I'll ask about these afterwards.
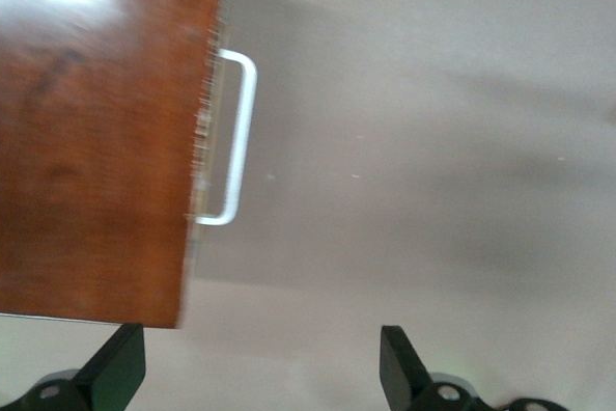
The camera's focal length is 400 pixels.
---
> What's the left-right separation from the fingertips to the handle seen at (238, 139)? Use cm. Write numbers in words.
six centimetres to the left
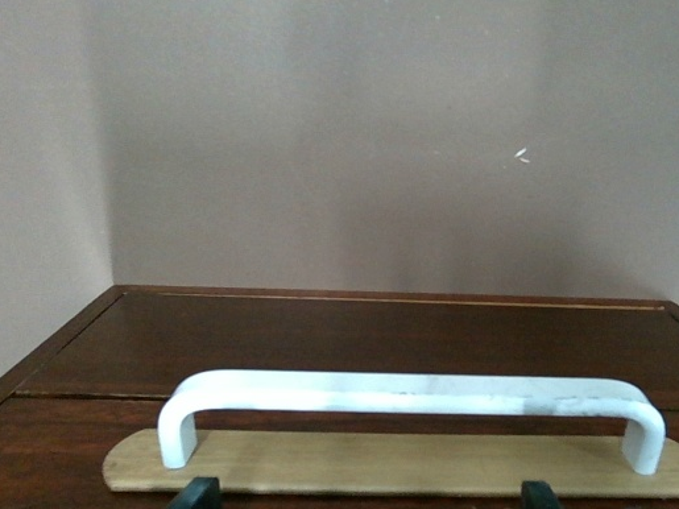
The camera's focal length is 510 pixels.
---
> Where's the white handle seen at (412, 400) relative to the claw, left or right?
right
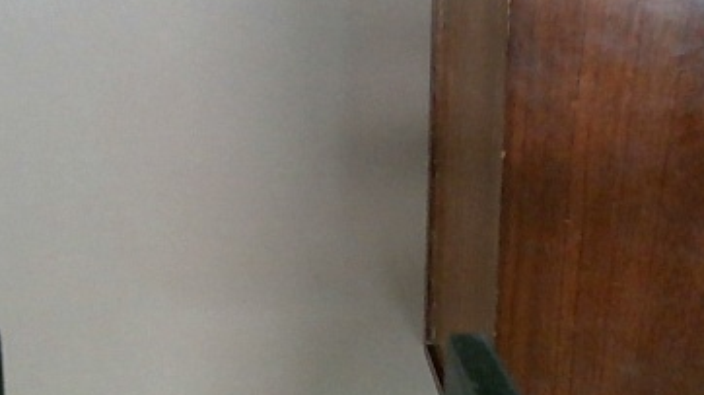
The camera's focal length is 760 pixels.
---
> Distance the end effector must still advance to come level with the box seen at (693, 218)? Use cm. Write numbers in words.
twenty-five centimetres
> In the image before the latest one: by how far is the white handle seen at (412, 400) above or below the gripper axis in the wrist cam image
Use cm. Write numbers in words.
four centimetres up
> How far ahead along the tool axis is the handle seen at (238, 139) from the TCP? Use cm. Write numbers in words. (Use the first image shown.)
thirty-nine centimetres
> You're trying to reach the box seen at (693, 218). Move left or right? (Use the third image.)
right
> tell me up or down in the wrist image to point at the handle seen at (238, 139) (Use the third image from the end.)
up
